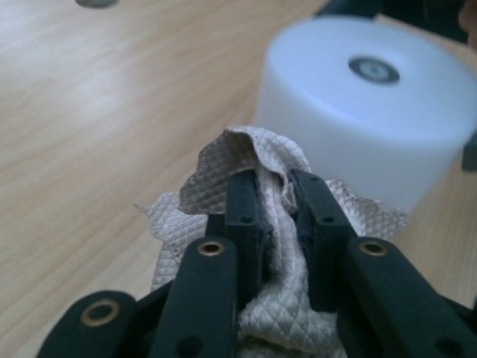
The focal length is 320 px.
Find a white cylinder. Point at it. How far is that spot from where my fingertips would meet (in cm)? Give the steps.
Where the fingertips would meet: at (267, 200), depth ~ 11.4 cm
White cylinder: at (373, 112), depth ~ 10.3 cm
Forward = object depth - fingertip depth = 10.3 - 11.4 = -1.1 cm
Right of the fingertips ~ 3.3 cm
Down from the fingertips ~ -2.9 cm
Distance = sqrt(forward**2 + right**2 + down**2) = sqrt((-1.1)**2 + 3.3**2 + (-2.9)**2) = 4.5 cm
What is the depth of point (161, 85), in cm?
29.5
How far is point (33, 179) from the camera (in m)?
0.216
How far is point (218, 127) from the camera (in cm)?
26.7
